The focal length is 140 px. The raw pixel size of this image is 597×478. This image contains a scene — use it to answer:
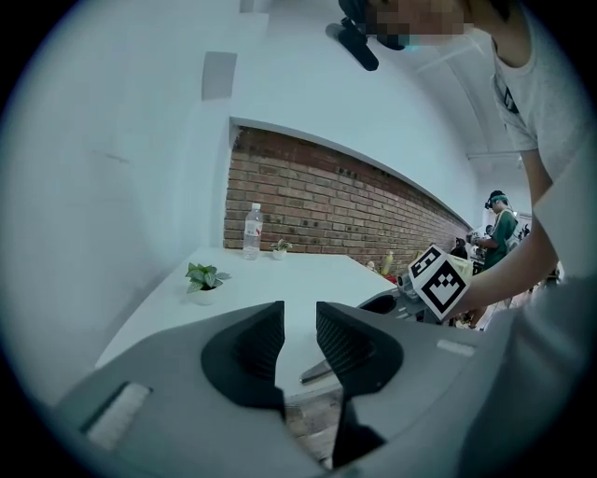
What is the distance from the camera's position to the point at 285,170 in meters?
0.811

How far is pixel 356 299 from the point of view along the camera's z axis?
15.37 inches

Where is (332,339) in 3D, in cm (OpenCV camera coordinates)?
(2.1, 6.7, 7.8)

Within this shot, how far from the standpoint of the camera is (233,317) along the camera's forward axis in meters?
0.073

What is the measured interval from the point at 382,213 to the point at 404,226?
0.390 metres

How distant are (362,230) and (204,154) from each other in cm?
113.2

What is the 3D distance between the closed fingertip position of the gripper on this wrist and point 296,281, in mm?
354

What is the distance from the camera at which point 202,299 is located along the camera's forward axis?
247 millimetres

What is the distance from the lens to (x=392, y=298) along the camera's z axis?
21.3cm

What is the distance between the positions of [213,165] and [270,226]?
1.498ft

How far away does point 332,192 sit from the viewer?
0.936 metres

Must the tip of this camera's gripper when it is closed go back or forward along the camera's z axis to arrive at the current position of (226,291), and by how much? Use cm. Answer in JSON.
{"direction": "forward", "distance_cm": 21.5}

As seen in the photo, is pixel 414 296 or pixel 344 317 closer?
pixel 344 317

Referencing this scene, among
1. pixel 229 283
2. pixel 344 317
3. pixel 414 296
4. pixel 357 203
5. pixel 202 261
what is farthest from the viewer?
pixel 357 203

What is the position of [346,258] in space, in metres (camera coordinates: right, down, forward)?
(0.269, 0.127, 0.788)

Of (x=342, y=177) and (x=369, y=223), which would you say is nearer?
(x=342, y=177)

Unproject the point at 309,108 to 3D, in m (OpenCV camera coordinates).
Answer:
(0.052, -0.717, 0.633)

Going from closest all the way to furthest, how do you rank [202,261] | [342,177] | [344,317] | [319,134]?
[344,317] < [202,261] < [319,134] < [342,177]

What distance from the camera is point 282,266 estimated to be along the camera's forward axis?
0.544 m

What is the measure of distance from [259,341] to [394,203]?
4.749 ft

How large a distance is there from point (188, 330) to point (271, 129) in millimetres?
878

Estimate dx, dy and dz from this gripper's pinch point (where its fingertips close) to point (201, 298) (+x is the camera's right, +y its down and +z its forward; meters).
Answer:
(-0.212, 0.076, 0.136)

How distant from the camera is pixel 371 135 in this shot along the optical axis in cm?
79.2

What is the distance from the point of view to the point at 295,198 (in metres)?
0.864

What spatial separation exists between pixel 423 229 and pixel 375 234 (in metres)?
0.897

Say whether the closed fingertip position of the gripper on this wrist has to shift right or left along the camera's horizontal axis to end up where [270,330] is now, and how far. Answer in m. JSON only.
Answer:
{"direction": "left", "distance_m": 0.027}

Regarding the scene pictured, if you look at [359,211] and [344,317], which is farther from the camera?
[359,211]
